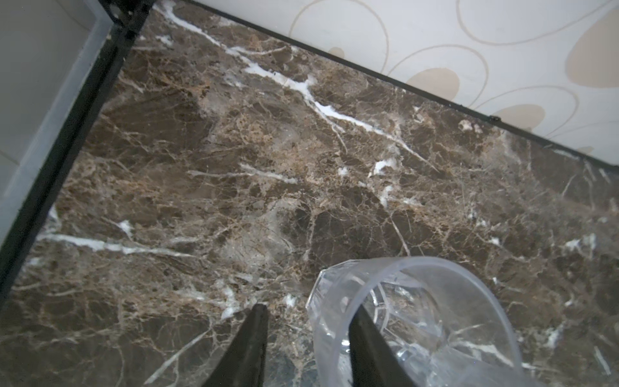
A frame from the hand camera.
| farther of point (394, 226) and point (186, 312) | Point (394, 226) |
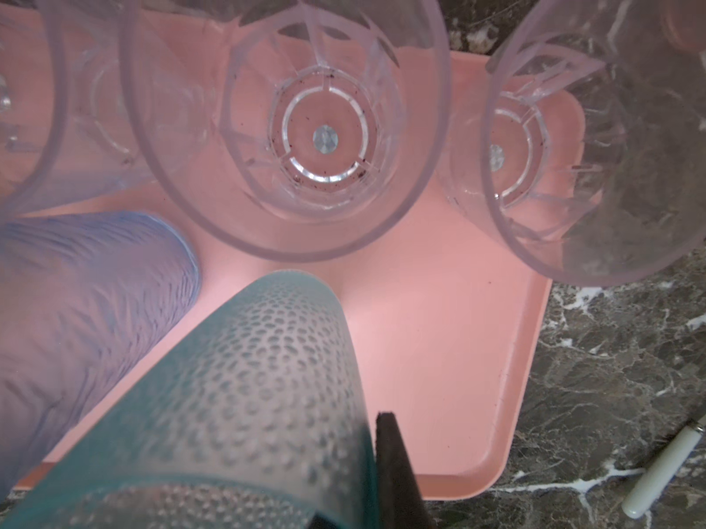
| farther of point (704, 415) and point (548, 191) | Point (704, 415) |
